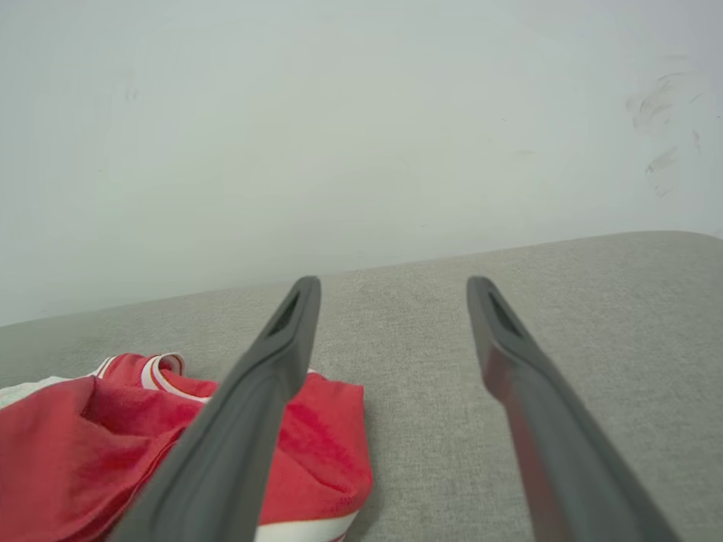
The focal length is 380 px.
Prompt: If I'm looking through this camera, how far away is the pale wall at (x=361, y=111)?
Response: Approximately 519 mm

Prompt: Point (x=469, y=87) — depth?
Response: Approximately 492 mm

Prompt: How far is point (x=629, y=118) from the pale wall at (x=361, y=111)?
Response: Approximately 382 mm

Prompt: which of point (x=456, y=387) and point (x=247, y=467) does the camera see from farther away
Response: Point (x=456, y=387)

